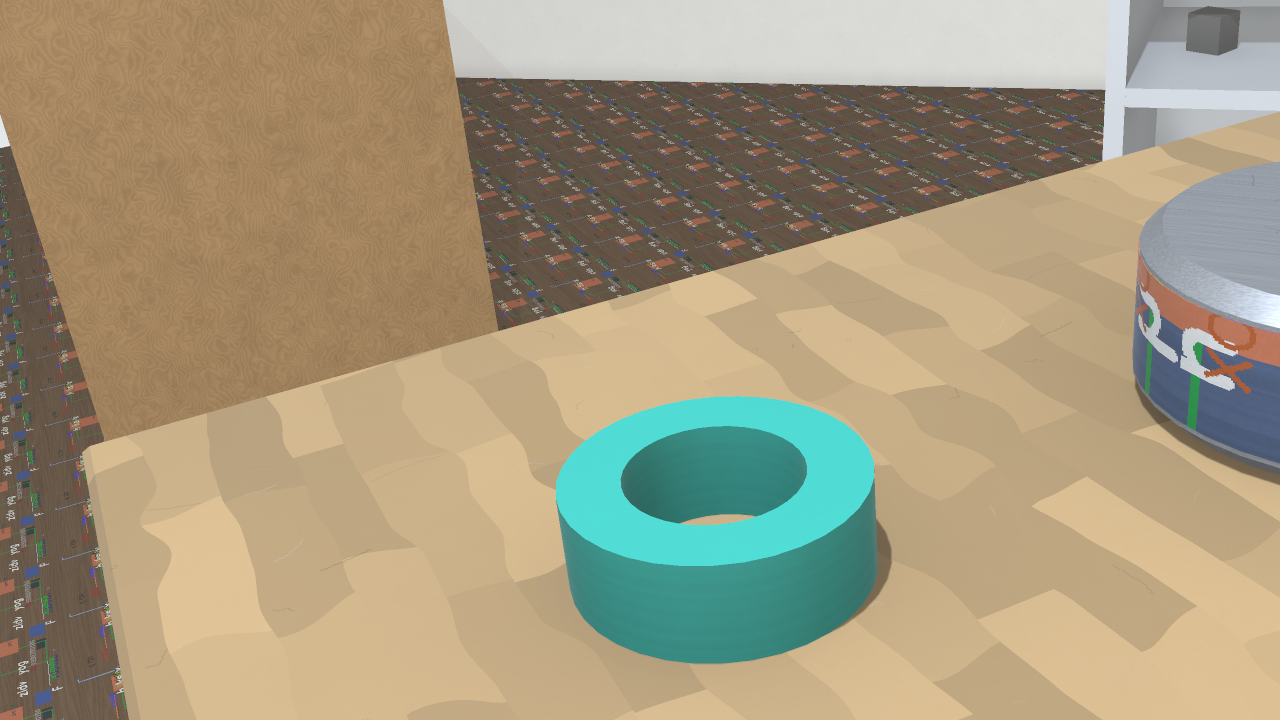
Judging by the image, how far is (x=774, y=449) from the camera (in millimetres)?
250

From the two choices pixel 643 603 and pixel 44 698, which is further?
pixel 44 698

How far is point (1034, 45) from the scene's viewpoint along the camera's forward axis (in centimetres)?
348.6

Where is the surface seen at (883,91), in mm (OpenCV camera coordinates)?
(635, -700, 3649)

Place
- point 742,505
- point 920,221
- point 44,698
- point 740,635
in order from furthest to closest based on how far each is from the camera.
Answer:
point 44,698
point 920,221
point 742,505
point 740,635

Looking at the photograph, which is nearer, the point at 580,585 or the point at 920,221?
the point at 580,585

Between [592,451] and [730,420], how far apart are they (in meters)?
0.03

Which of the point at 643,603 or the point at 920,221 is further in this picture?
the point at 920,221

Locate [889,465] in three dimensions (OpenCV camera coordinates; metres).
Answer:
(0.048, 0.020, 0.271)

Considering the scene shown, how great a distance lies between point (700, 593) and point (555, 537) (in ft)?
0.17

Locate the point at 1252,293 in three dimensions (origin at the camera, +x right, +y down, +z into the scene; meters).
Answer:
(0.107, -0.012, 0.244)

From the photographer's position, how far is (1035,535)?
0.806 ft

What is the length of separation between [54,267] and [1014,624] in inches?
63.82

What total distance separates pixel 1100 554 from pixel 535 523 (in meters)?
0.10

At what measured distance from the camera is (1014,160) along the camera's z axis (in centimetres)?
308.6

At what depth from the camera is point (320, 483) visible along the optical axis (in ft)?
0.95

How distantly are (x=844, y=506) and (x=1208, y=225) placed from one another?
10.2 centimetres

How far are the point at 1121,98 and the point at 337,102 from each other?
0.93m

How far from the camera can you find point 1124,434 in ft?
0.89

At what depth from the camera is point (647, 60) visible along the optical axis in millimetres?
3950

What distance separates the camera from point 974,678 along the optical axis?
0.21m

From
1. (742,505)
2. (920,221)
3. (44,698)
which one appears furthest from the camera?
(44,698)

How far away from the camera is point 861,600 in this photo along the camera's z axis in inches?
9.16
